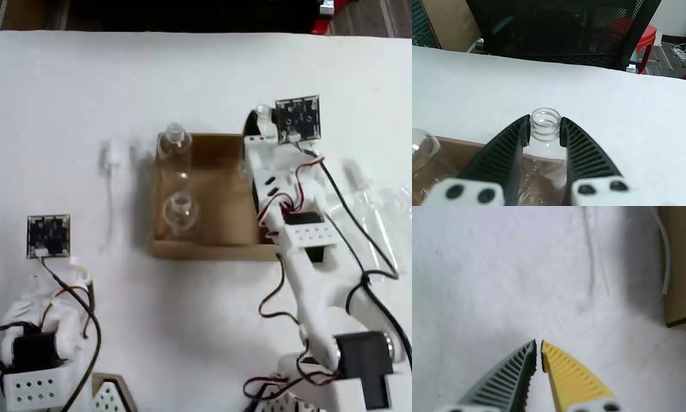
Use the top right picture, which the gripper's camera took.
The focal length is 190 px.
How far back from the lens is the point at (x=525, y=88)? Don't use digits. three hundred sixty-one millimetres
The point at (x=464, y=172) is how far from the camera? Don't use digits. eighty-five millimetres
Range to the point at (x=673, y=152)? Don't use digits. two hundred sixty-eight millimetres
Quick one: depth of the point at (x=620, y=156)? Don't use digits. two hundred fifty-nine millimetres
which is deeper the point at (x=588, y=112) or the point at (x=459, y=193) the point at (x=588, y=112)
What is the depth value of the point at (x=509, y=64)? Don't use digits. four hundred twenty-one millimetres
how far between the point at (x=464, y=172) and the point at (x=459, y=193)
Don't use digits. fifteen millimetres
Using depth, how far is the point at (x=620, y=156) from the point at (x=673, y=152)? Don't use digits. seventy-seven millimetres
